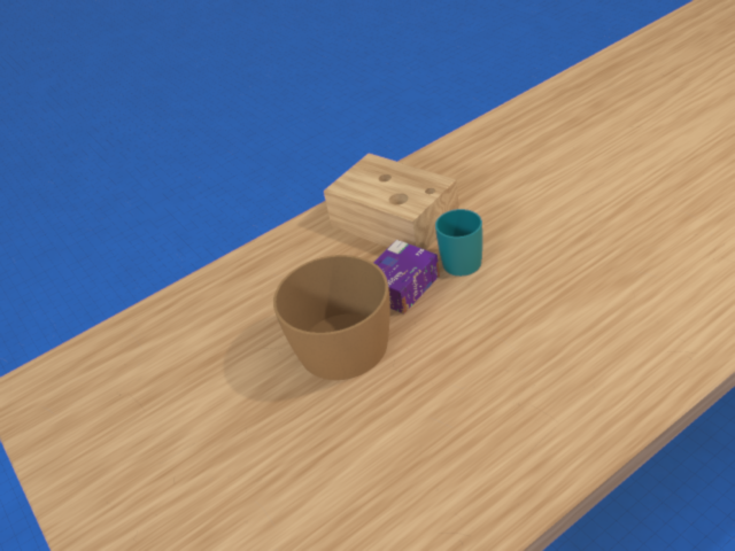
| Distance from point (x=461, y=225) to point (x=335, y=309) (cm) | 17.3 |
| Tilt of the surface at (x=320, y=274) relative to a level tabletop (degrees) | 85 |
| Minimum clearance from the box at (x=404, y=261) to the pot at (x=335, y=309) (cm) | 1.6 |
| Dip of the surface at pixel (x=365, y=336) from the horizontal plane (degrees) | 85 |
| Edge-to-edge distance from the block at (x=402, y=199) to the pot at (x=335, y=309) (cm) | 9.8 |
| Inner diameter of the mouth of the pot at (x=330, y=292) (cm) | 11.0 |
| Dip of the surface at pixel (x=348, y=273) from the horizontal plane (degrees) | 84 |
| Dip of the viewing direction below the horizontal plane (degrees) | 41 |
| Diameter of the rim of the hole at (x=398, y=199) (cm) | 2.3 |
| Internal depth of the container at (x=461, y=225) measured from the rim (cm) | 5.0 |
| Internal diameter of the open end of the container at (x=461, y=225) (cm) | 4.8 |
